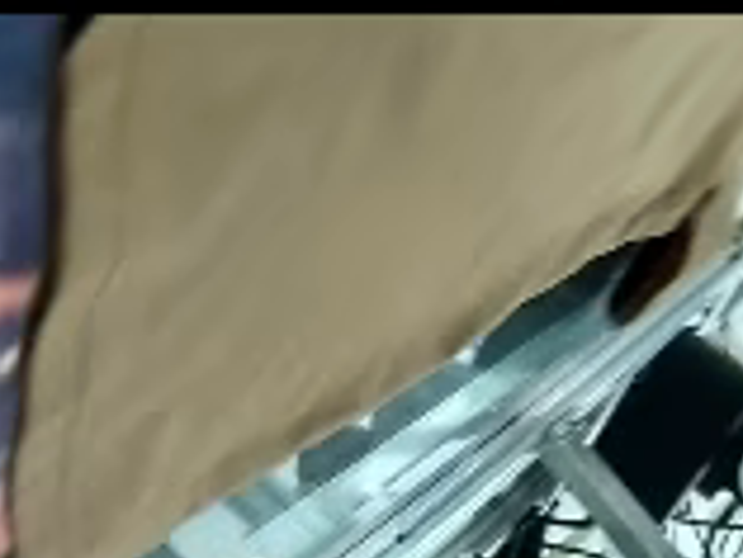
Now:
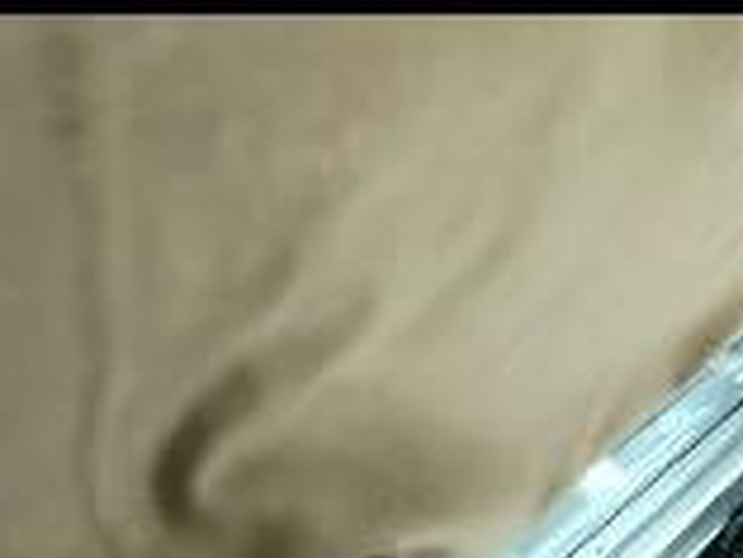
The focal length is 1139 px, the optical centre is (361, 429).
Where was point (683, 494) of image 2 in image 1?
[466, 487]
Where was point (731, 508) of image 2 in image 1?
[515, 519]
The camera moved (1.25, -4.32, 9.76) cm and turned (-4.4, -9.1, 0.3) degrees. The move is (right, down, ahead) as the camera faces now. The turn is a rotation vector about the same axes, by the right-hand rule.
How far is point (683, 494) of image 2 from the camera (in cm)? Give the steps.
In image 1: (466, 487)
Lens distortion: small
Without the rotation = (466, 487) rotated by (4.4, 9.1, -0.3) degrees = (653, 399)
Shift in y = 399 − 494 = -95 px
Pixels from centre = 399 − 429 = -30 px
Depth = (focal length × move down − pixels from centre × move ahead) / shift = (1139 × (-4.32) − (-30) × 9.76) / (-95) = (-4920.48 − (-292.8)) / (-95) = -4627.68 / (-95) = 48.7 cm
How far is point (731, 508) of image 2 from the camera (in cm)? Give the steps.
In image 1: (515, 519)
Lens distortion: small
Without the rotation = (515, 519) rotated by (4.4, 9.1, -0.3) degrees = (704, 431)
Shift in y = 431 − 508 = -77 px
Pixels from centre = 431 − 429 = 2 px
Depth = (focal length × move down − pixels from centre × move ahead) / shift = (1139 × (-4.32) − 2 × 9.76) / (-77) = (-4920.48 − 19.52) / (-77) = -4940 / (-77) = 64.2 cm
